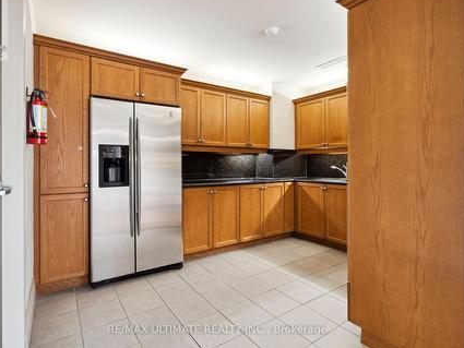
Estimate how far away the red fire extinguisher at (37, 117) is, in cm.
173.9
